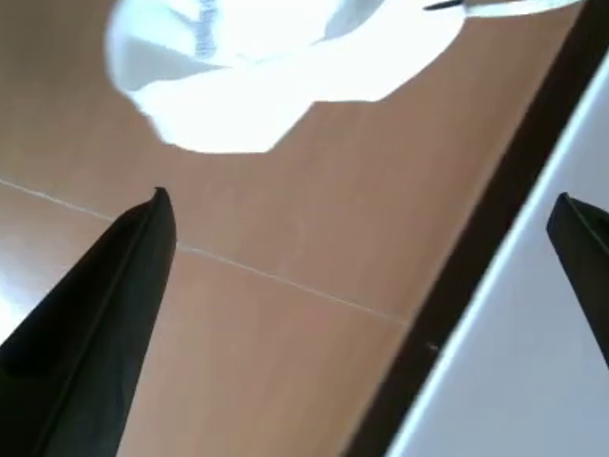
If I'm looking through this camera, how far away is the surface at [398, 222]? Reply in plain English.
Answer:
0.807 metres from the camera.
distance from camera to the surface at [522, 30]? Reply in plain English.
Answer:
Estimated at 0.776 metres.
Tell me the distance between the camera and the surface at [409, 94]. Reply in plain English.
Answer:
Roughly 0.739 metres from the viewpoint.
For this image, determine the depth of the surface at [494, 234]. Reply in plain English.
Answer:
It's roughly 0.843 metres from the lens.
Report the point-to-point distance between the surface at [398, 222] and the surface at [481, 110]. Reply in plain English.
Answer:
About 0.217 metres, straight-line.
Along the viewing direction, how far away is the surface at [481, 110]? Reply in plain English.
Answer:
Looks like 0.796 metres.
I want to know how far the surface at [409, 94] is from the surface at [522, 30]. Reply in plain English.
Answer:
0.215 metres
